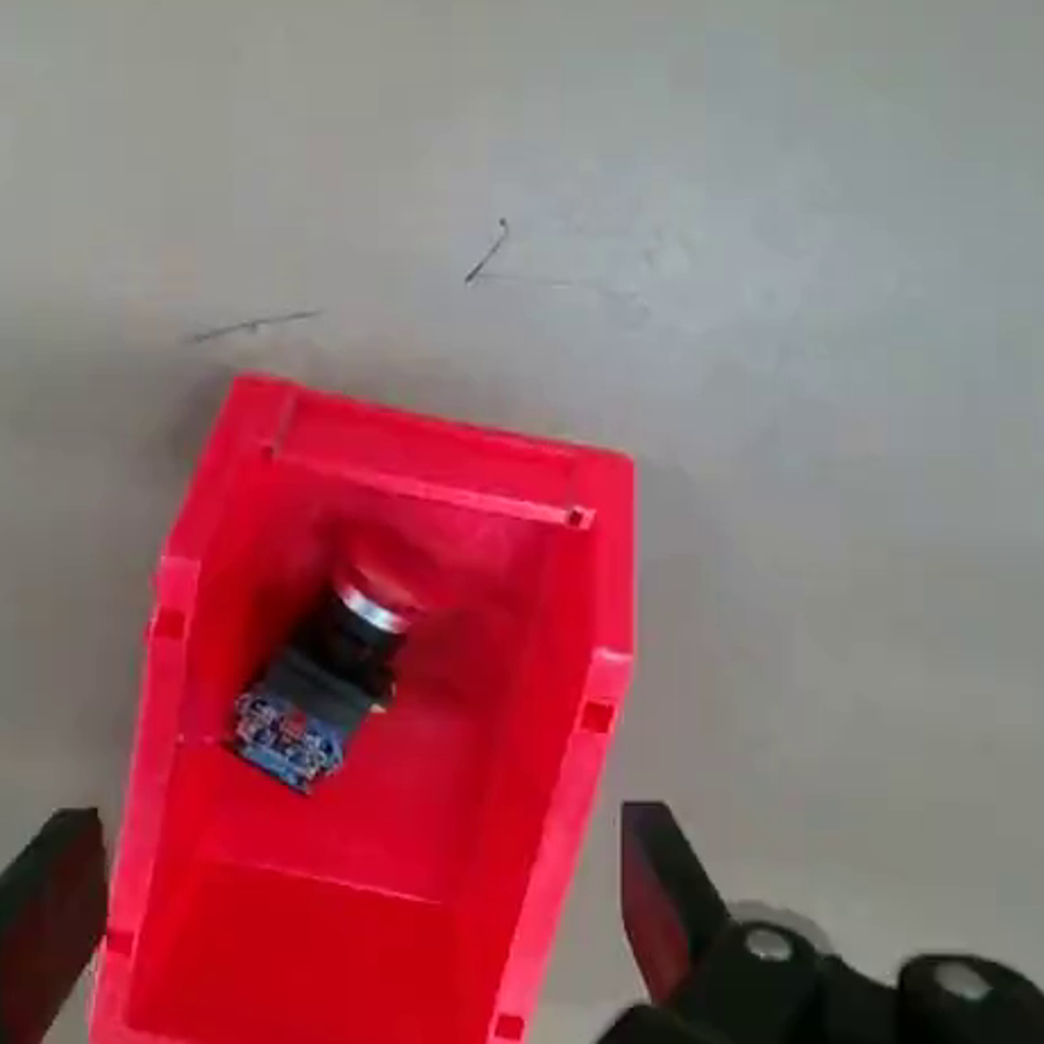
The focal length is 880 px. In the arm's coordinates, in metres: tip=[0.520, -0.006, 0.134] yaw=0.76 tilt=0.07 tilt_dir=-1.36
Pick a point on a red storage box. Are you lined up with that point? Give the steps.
Red storage box: at (373, 729)
Going straight down, the gripper lands at: (404, 623)
Gap right in the image: about -0.011 m
Gap up in the image: about -0.041 m
Image right, in the arm's axes = (cos(yaw), sin(yaw)) = (cos(0.76), sin(0.76)) = (0.725, 0.689)
Image up, in the arm's axes = (-sin(yaw), cos(yaw)) = (-0.689, 0.725)
Move = gap right * image right + gap up * image up = -0.011 * (0.725, 0.689) + (-0.041) * (-0.689, 0.725) = (0.020, -0.037) m
Target = tip + move = (0.520, -0.006) + (0.020, -0.037) = (0.540, -0.043) m
Distance to move = sqrt(0.020^2 + (-0.037)^2) = 0.042 m
Lined up (within 0.02 m)? 0.042 >= 0.02, so no
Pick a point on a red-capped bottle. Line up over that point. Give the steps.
Red-capped bottle: at (321, 666)
Going straight down, the gripper lands at: (404, 623)
Gap right in the image: about -0.024 m
Gap up in the image: about -0.011 m
Image right, in the arm's axes = (cos(yaw), sin(yaw)) = (cos(0.76), sin(0.76)) = (0.725, 0.689)
Image up, in the arm's axes = (-sin(yaw), cos(yaw)) = (-0.689, 0.725)
Move = gap right * image right + gap up * image up = -0.024 * (0.725, 0.689) + (-0.011) * (-0.689, 0.725) = (-0.010, -0.025) m
Target = tip + move = (0.520, -0.006) + (-0.010, -0.025) = (0.510, -0.031) m
Distance to move = sqrt((-0.010)^2 + (-0.025)^2) = 0.027 m
Lined up already (within 0.02 m)? 0.027 >= 0.02, so no
